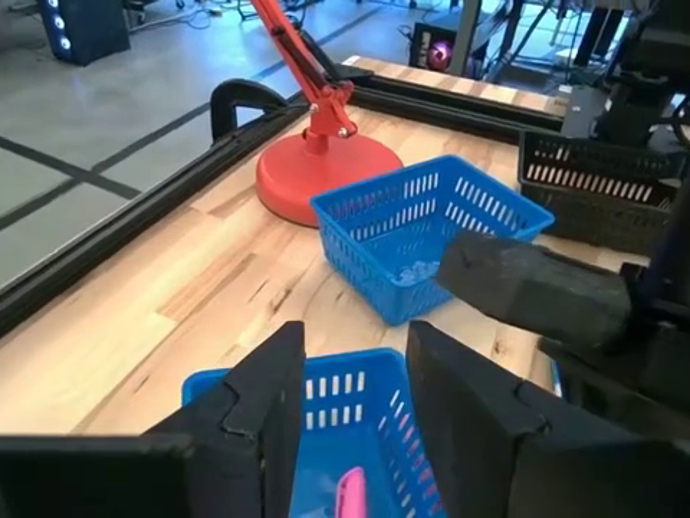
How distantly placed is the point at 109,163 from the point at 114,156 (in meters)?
0.062

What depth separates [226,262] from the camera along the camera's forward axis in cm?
37.2

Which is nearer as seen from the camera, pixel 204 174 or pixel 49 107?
pixel 204 174

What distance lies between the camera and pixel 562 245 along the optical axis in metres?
0.425

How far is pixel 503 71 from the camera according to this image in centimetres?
270.3

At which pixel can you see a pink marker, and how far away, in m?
(347,495), 0.232 m

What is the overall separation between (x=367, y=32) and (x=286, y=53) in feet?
10.810

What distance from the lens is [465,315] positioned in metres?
0.349

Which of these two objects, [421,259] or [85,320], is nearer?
[85,320]

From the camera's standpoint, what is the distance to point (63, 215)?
173.5 centimetres

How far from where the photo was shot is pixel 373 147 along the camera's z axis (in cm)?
48.3

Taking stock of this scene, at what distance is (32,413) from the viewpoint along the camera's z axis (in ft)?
0.852

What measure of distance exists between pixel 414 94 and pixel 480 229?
0.314 metres

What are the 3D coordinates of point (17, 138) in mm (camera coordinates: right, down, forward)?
(-1586, -583, 2149)

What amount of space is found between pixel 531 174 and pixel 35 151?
91.09 inches

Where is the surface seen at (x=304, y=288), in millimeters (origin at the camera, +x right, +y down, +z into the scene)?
(-32, 23, 358)

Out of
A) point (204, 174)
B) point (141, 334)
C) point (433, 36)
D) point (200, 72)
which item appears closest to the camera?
point (141, 334)

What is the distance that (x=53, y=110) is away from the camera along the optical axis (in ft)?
7.858
